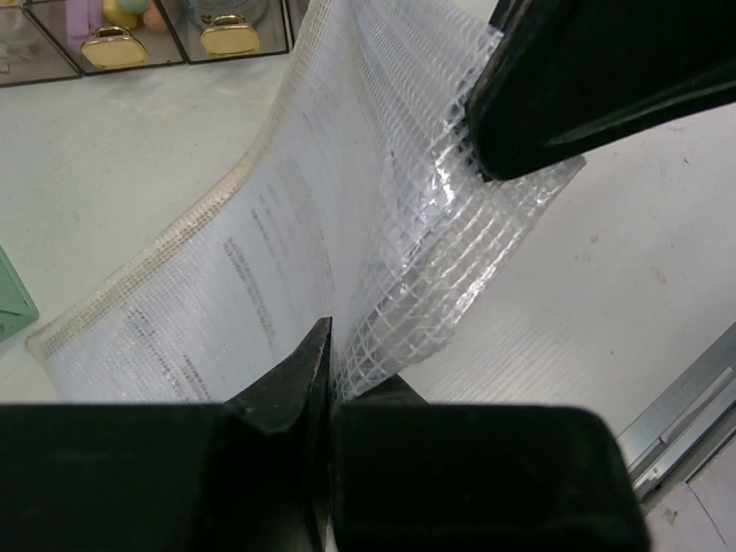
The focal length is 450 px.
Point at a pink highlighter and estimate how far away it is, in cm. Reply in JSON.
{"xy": [87, 20], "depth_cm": 29.2}
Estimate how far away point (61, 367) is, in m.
0.29
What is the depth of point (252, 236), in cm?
30.1
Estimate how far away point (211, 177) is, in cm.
32.5
